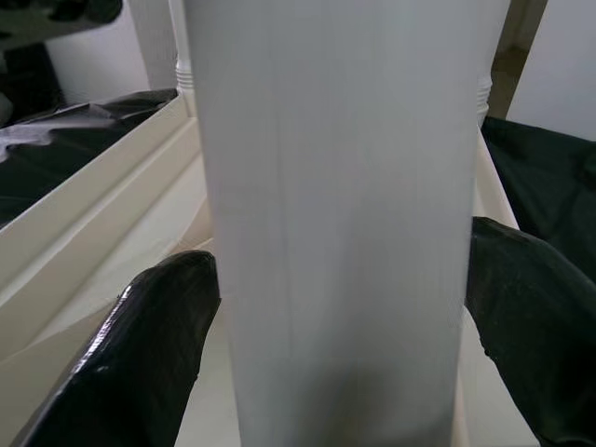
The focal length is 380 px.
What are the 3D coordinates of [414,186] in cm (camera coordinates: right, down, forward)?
(1.9, -0.5, 6.1)

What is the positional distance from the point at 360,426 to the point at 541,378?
0.031m

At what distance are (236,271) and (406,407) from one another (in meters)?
0.038

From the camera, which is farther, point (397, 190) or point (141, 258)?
point (141, 258)

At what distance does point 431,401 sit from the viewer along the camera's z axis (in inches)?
2.75

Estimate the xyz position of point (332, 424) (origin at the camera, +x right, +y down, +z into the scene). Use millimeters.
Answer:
(6, 36, 65)

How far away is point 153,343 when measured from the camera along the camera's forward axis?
0.063 m

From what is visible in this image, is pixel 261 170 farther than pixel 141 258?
No

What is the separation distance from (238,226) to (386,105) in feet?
0.106

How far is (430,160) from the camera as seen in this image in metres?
0.062

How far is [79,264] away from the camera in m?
0.264

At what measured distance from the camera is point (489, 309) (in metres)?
0.073

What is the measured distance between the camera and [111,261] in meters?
0.277

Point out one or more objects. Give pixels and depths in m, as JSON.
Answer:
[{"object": "leg", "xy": [336, 234], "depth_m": 0.061}]

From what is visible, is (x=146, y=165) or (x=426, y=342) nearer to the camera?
(x=426, y=342)

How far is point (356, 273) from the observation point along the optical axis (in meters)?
0.061

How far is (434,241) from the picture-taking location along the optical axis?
0.215ft
